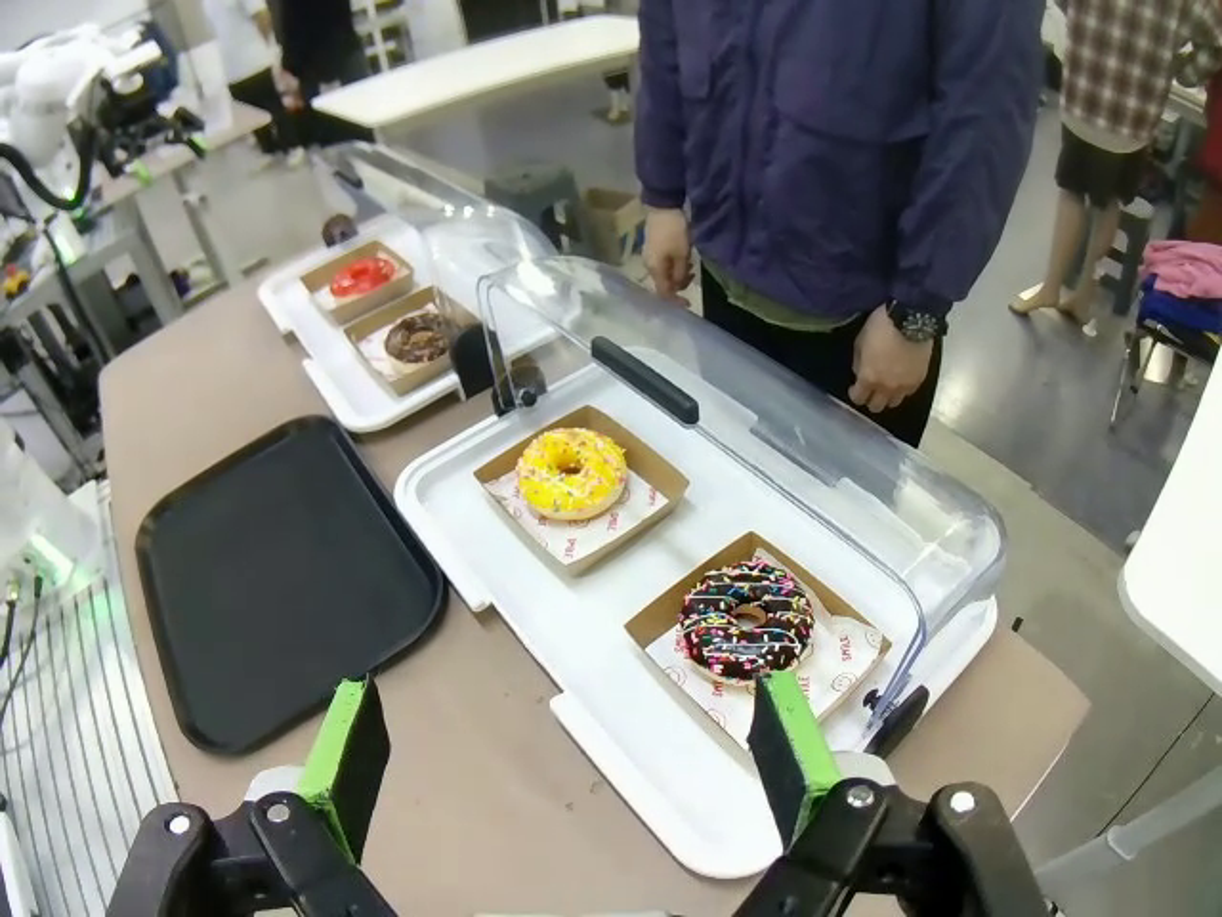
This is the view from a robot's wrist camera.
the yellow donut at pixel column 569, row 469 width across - 0.091 m.
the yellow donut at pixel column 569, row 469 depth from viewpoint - 0.601 m.
